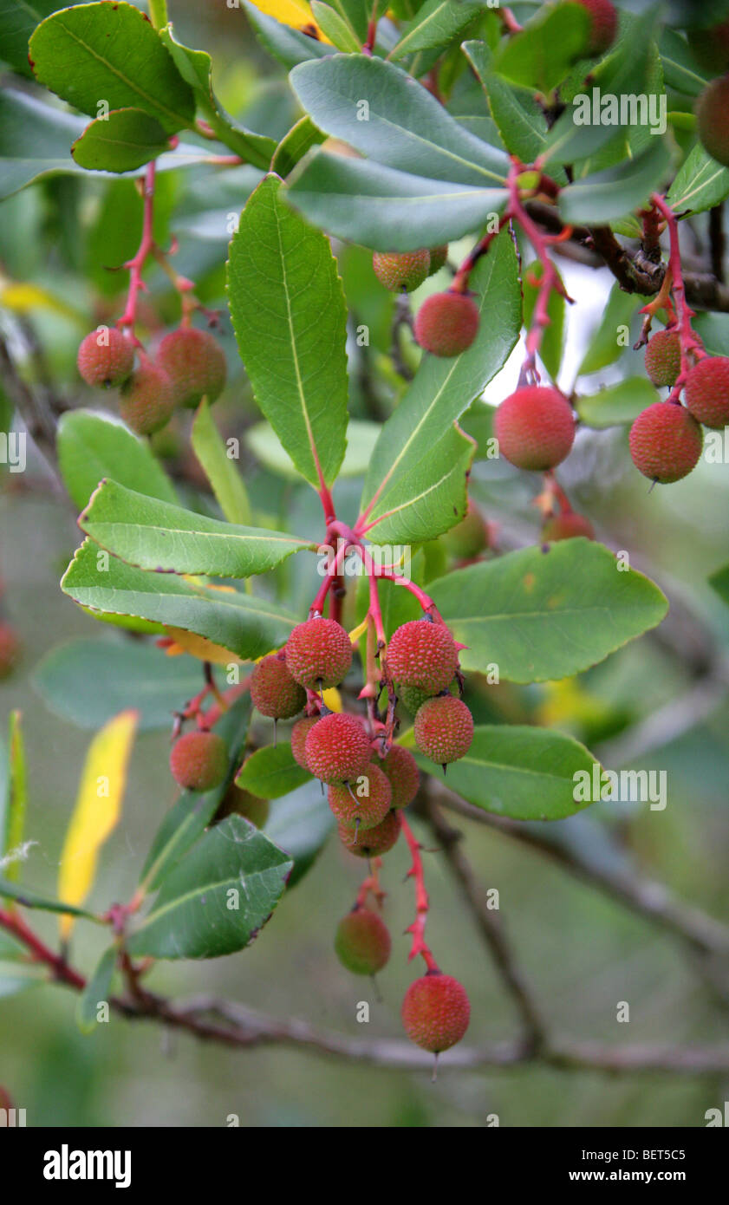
### Could a parallel gripper set to 40 mm close around the green leaf near (290, 330)? Write 1 for yes and 0 for no.
1

### Let me know whether the fruit with dried tip near (435, 1011) exceeds 40 mm in width. Write 1 for yes and 0 for no.
0

### What is the distance between the cluster of round fruit near (156, 377) and the green leaf near (290, 330), measured point to point in mm? Number only.
49

